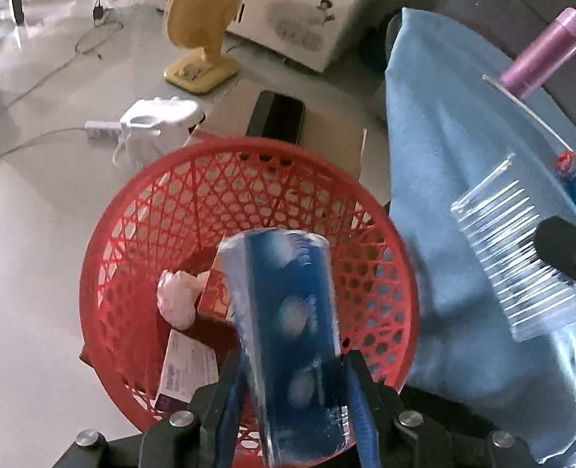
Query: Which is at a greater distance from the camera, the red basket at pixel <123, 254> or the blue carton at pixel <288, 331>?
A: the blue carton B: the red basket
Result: B
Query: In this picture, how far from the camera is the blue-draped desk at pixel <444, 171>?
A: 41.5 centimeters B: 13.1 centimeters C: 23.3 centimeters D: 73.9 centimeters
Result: C
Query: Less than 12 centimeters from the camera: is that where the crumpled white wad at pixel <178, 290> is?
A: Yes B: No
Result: B
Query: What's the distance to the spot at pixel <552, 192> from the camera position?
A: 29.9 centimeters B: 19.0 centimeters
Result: A
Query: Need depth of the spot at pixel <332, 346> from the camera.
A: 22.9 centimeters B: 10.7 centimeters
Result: B
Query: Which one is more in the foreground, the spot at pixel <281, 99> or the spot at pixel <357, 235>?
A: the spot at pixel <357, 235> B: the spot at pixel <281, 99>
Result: A
